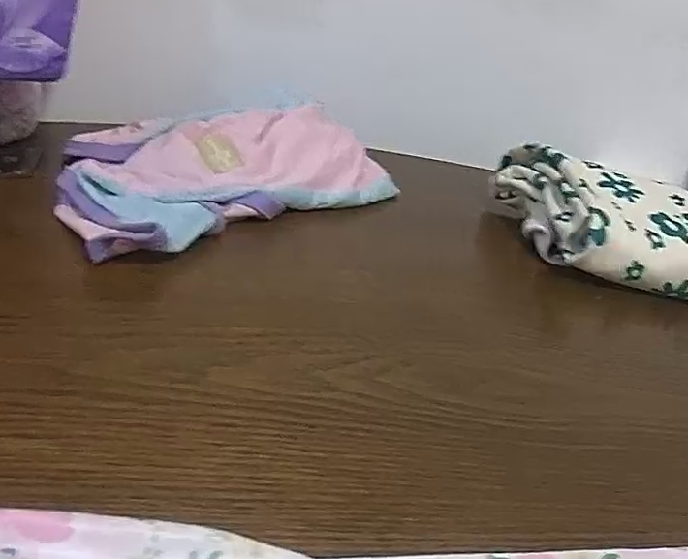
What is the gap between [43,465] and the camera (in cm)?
20.5

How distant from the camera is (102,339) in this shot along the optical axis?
0.902 feet

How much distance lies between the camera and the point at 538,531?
222 millimetres

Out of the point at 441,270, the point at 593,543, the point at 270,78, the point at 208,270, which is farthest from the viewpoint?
the point at 270,78

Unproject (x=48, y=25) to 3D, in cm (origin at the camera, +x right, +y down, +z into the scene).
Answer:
(-15.3, -14.4, 34.7)

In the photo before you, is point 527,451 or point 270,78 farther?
point 270,78

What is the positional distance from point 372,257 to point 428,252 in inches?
1.63

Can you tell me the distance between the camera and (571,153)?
659 mm

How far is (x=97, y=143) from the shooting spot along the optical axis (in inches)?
17.58

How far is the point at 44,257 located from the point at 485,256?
0.835ft

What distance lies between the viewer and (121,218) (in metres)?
0.361

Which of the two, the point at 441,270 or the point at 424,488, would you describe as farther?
the point at 441,270

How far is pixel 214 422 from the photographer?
0.241 meters

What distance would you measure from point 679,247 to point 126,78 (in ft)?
1.441

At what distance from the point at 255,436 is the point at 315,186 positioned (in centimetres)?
23.5

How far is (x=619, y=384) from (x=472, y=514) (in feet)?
0.470

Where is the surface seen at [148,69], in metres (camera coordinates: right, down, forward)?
(-0.158, -0.181, 0.568)

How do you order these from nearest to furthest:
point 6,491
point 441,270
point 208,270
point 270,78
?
point 6,491 < point 208,270 < point 441,270 < point 270,78

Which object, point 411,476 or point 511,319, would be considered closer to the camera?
point 411,476

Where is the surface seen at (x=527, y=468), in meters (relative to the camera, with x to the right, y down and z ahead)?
(0.068, 0.068, 0.253)

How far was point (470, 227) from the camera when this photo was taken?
1.570ft

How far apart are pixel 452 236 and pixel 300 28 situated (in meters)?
0.244

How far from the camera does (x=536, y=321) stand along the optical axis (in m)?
0.368
